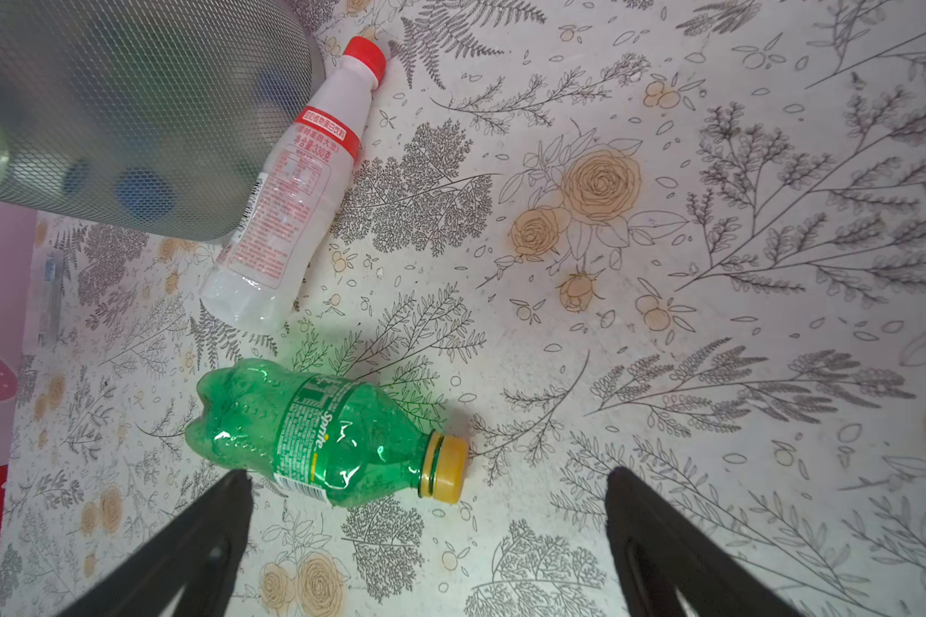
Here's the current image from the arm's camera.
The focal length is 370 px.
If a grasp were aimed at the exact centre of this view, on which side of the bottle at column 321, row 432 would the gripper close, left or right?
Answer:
right
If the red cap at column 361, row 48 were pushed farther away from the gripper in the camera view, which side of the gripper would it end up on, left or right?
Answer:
left
